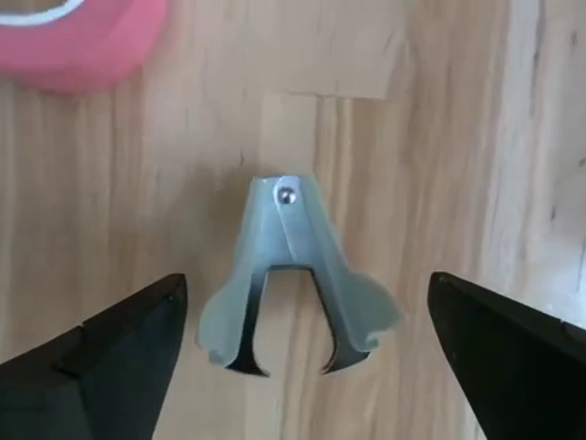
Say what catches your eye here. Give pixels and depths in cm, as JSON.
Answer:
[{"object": "pink tape roll", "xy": [44, 29], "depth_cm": 8.8}, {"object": "pale grey staple remover", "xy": [289, 237], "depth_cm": 11.1}]

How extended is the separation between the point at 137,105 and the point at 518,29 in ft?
0.41

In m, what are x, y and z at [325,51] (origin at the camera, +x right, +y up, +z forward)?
(0.010, 0.053, 0.124)

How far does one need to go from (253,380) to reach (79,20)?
115 millimetres

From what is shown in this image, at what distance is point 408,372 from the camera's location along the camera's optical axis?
0.14m

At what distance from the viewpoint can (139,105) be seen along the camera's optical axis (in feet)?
0.39

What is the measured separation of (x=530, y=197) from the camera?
0.14 metres

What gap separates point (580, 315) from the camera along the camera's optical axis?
0.15m

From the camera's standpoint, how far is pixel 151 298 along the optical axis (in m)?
0.09

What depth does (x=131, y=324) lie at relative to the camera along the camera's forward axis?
7.3cm

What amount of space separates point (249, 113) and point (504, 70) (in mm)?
86

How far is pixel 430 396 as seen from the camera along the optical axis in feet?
0.46

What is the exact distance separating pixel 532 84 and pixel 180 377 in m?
0.15

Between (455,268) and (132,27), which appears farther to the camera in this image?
(455,268)

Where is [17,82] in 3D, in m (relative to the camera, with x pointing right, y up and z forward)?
(-0.082, 0.041, 0.112)

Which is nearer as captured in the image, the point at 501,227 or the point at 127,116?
the point at 127,116

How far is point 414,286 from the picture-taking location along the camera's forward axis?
0.447ft
